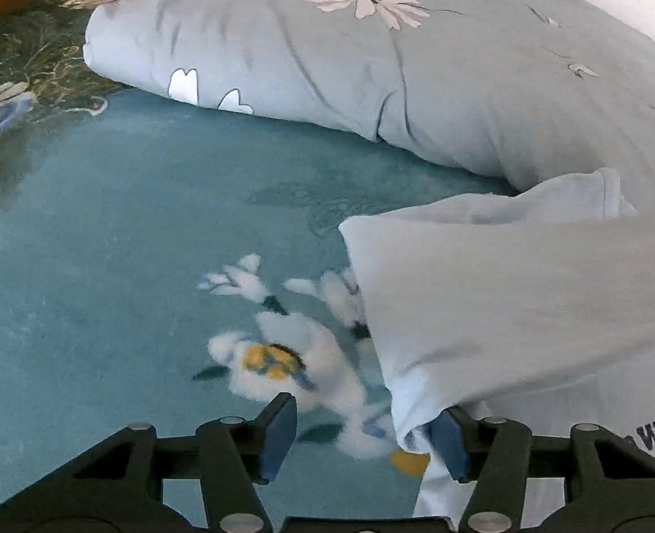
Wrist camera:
The z-distance from the camera to point [575, 361] is 13.8 cm.
Point [181, 418] sits 16.0 cm from the camera.
Comparing how far point [491, 381] and point [109, 206] are from the camera, the farther is point [109, 206].
Compared with point [646, 144], point [505, 41] is farther from the lens by 7.7 cm.
Point [649, 52] lies at roughly 58.3 cm from the camera.
The real-world distance between point [575, 361] and point [181, 418] is approximately 15.9 cm.
